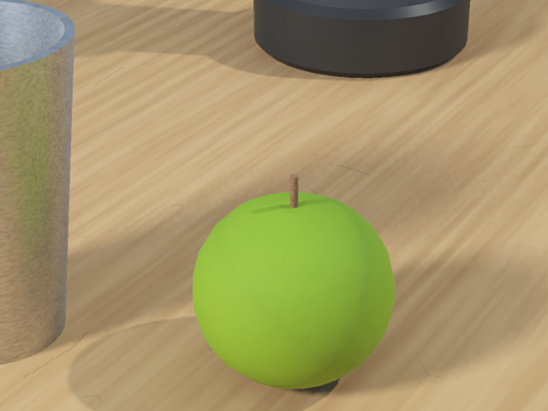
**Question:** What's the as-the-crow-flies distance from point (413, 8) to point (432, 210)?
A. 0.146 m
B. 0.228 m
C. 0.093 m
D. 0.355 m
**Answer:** A

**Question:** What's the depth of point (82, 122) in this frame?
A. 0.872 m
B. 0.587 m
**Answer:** B

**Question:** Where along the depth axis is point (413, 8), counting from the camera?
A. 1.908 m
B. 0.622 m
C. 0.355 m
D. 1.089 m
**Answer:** B

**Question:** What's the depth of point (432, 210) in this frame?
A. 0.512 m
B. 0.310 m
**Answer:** A

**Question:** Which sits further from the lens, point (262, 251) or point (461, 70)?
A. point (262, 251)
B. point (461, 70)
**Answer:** B

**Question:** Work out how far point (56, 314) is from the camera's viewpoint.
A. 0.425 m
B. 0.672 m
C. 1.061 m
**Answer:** A

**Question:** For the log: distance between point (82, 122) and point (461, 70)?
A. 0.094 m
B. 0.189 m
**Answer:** B

